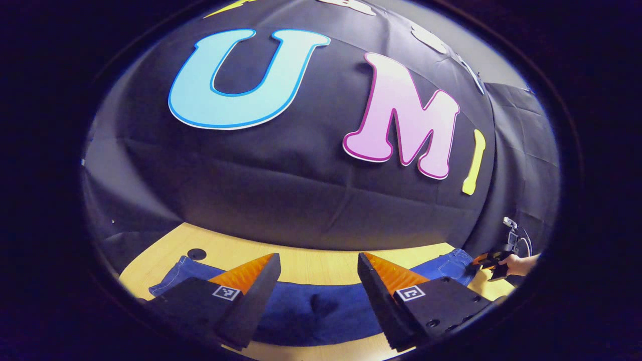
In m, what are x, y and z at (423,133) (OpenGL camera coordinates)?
(0.263, 0.146, -0.330)

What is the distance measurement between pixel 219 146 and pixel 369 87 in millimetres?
348

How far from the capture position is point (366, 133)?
313mm

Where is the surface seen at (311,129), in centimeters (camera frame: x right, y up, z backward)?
(-1.7, 11.8, -29.5)

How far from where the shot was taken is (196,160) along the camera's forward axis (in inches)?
11.14

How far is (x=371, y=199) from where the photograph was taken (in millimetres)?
374

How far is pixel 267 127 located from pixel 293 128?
5.2 centimetres

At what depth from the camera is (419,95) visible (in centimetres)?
28.4

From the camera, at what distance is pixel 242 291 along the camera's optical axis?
7.0cm

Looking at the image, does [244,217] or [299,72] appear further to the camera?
[244,217]

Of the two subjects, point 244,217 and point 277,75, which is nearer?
point 277,75

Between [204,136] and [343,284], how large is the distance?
47.3cm

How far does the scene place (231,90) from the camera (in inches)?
9.13

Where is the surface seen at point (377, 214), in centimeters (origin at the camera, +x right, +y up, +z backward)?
(15.0, -9.3, -39.2)

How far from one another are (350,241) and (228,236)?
0.341 m

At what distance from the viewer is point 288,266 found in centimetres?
31.9

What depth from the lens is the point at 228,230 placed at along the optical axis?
0.364 metres

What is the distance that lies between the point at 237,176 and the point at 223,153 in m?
0.066

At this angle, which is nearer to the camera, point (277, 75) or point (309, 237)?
point (277, 75)

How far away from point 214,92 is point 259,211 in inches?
12.69

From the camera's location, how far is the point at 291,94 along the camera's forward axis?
0.860ft
